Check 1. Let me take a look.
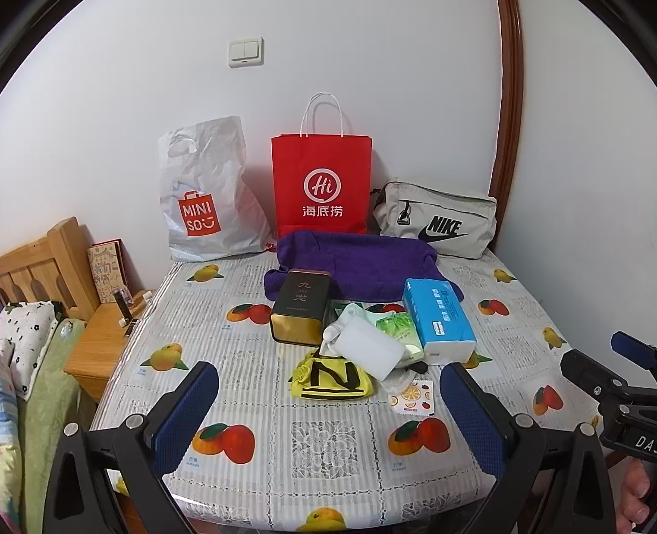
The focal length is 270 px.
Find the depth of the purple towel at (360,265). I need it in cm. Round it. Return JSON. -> {"estimate_cm": 60}
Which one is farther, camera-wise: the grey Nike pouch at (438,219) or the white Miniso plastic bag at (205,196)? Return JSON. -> {"estimate": "grey Nike pouch"}
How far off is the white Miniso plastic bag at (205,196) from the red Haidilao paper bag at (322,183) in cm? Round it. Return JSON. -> {"estimate_cm": 26}
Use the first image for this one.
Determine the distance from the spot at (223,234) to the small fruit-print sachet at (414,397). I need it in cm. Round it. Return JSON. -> {"estimate_cm": 49}
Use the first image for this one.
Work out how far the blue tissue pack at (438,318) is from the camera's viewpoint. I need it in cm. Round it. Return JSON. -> {"estimate_cm": 37}
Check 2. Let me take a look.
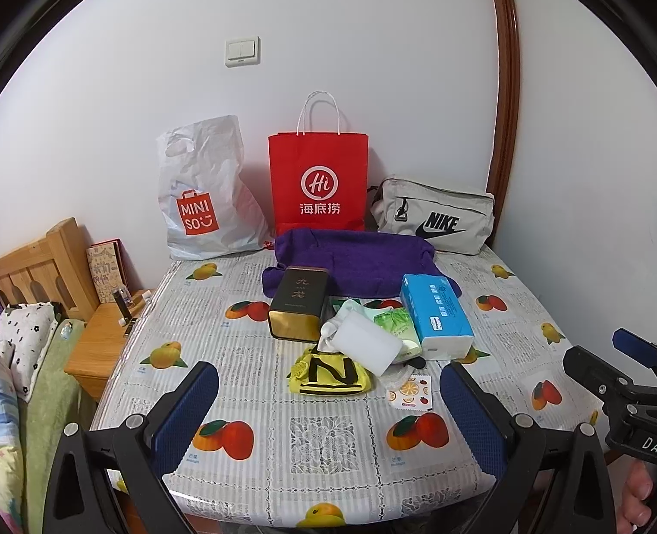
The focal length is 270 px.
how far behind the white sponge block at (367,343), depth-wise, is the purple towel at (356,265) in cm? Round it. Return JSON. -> {"estimate_cm": 27}
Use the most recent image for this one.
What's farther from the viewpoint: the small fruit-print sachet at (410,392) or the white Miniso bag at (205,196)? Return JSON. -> {"estimate": "white Miniso bag"}
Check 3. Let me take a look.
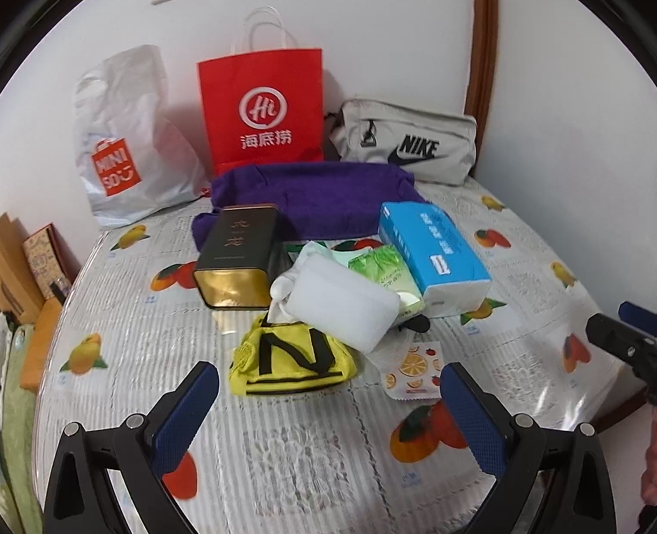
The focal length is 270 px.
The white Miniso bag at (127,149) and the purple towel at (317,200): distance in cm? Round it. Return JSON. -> {"estimate_cm": 35}
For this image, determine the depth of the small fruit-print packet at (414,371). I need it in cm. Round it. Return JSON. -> {"estimate_cm": 22}
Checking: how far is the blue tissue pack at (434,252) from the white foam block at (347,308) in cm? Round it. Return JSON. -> {"estimate_cm": 13}
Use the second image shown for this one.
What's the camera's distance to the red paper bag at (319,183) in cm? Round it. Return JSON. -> {"estimate_cm": 60}
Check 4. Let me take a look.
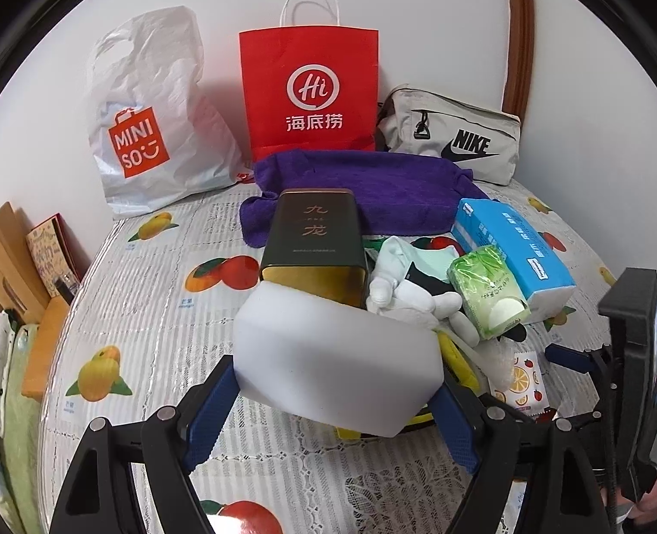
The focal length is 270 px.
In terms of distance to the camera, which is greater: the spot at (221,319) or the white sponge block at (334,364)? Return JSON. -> {"estimate": "spot at (221,319)"}
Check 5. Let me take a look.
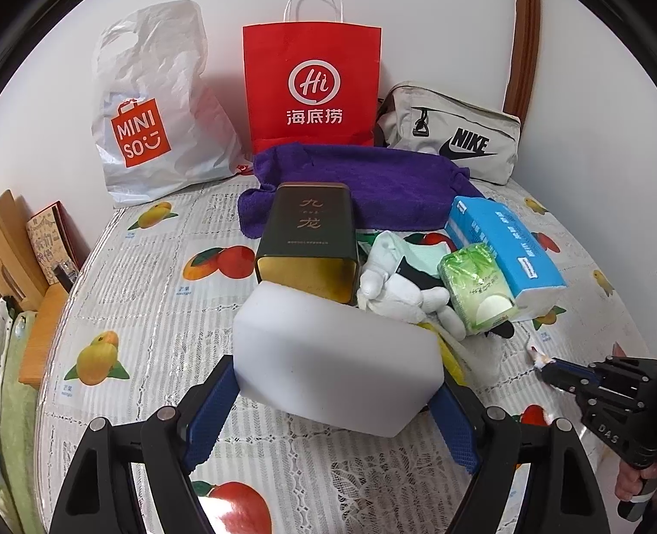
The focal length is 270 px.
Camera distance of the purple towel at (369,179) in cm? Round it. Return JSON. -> {"estimate_cm": 42}
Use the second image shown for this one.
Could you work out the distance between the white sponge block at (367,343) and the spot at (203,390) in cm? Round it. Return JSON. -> {"estimate_cm": 25}
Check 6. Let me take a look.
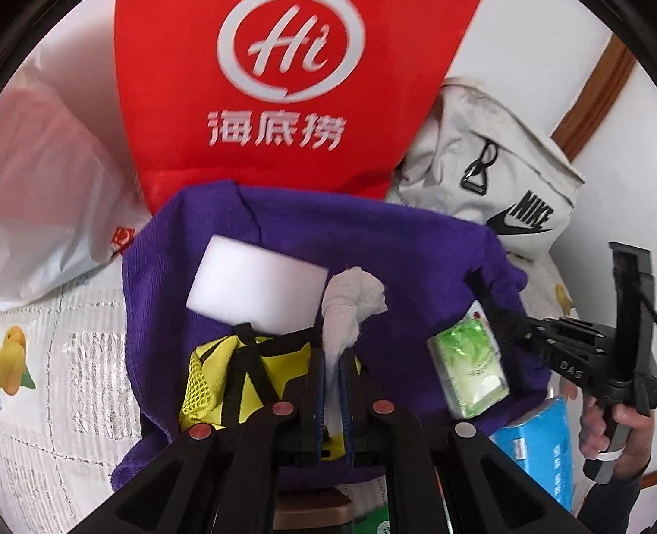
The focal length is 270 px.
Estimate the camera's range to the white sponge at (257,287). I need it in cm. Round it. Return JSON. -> {"estimate_cm": 15}
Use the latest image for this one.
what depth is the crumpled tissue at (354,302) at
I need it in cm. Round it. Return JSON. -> {"estimate_cm": 12}
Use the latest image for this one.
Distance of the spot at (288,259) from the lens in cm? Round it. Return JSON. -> {"estimate_cm": 17}
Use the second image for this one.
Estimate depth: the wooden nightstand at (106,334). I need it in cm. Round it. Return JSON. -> {"estimate_cm": 58}
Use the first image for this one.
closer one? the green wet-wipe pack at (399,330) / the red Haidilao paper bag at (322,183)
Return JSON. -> {"estimate": "green wet-wipe pack"}
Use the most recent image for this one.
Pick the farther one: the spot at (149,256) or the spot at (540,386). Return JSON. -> {"estimate": "spot at (540,386)"}
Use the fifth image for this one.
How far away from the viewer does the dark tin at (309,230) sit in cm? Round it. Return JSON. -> {"estimate_cm": 21}
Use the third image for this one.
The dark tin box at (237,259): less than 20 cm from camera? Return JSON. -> {"estimate": false}
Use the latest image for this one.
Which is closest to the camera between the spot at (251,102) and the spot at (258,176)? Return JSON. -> {"estimate": "spot at (251,102)"}
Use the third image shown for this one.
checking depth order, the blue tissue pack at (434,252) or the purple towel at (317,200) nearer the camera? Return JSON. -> {"estimate": "blue tissue pack"}
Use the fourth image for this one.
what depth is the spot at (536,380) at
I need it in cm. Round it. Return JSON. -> {"estimate_cm": 17}
